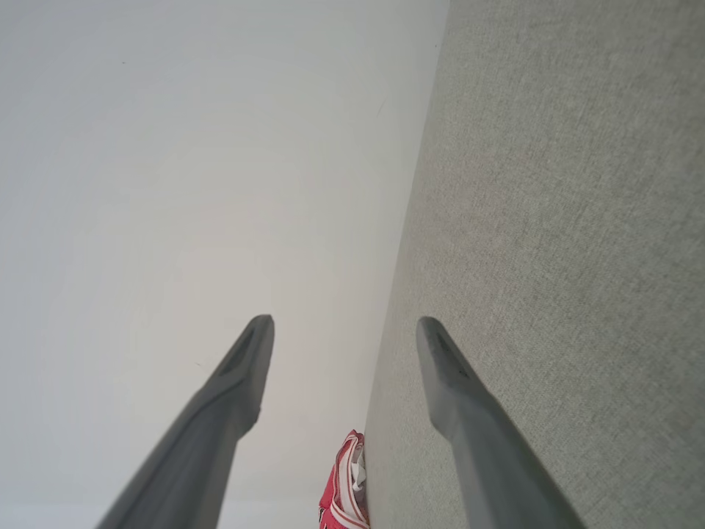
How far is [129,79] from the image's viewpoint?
511 millimetres

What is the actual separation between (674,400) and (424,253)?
0.734ft

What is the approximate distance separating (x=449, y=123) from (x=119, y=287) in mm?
635

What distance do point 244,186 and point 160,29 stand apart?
0.228 meters

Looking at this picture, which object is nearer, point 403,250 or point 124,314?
point 403,250

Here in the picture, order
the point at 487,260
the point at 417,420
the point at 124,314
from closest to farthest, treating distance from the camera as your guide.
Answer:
1. the point at 487,260
2. the point at 417,420
3. the point at 124,314

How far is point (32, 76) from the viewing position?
49.0 centimetres

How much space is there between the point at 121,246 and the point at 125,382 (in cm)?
33.2

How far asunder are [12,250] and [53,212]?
11.3 centimetres

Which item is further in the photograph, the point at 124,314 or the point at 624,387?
the point at 124,314

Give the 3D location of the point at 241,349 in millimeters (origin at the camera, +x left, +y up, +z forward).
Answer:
(29, -22, 92)

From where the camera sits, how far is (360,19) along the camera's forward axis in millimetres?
493

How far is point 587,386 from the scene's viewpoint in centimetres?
14.2

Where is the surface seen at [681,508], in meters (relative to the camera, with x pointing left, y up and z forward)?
(-0.104, -0.077, 0.105)

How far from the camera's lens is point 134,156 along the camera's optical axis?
0.555m

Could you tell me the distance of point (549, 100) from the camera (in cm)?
17.2

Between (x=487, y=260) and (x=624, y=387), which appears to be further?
(x=487, y=260)

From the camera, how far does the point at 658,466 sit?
11.4 centimetres

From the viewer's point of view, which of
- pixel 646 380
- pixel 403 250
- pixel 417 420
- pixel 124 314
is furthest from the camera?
pixel 124 314

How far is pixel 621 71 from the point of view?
5.34 inches

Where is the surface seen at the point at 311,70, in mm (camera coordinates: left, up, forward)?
(57, 268, 516)

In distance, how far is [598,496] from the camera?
134 mm

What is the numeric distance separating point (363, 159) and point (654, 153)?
477 mm
